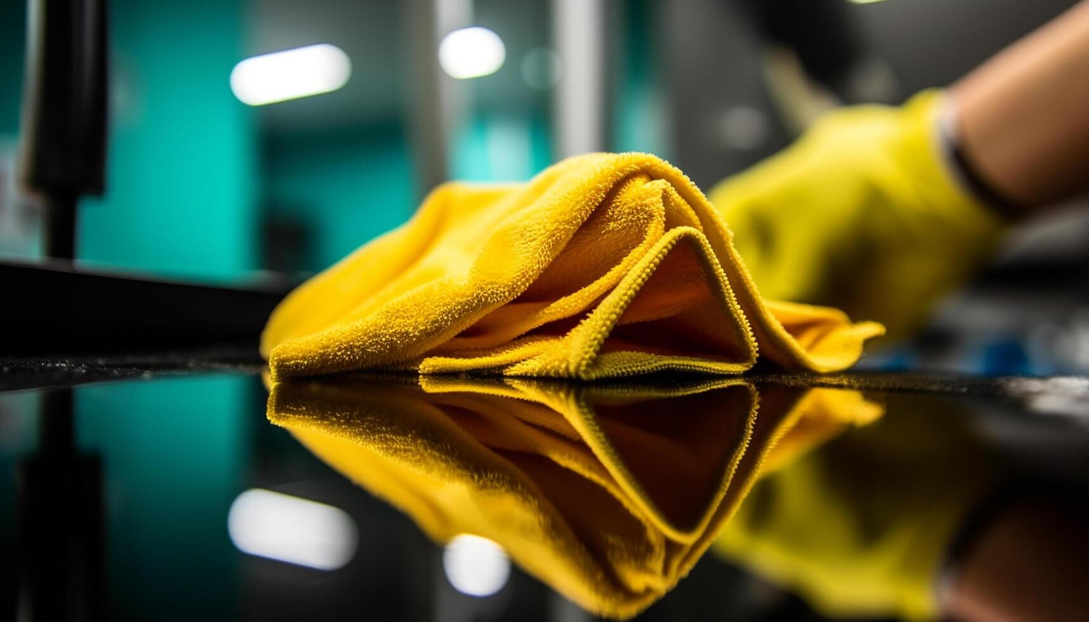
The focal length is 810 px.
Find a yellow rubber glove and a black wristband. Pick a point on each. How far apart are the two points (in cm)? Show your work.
Yellow rubber glove: pixel (860, 214), depth: about 47.8 cm
Black wristband: pixel (973, 172), depth: about 43.7 cm
Offset across the image: about 4.8 cm
Depth offset = 47.8 - 43.7 = 4.1 cm
Straight-line distance = sqrt(offset across the image^2 + depth offset^2) = sqrt(4.8^2 + 4.1^2) = 6.3 cm
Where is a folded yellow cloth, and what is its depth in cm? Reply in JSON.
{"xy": [554, 289], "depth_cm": 23.6}
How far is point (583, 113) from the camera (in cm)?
64.4
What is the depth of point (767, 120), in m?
0.690
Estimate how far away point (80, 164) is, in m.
0.340
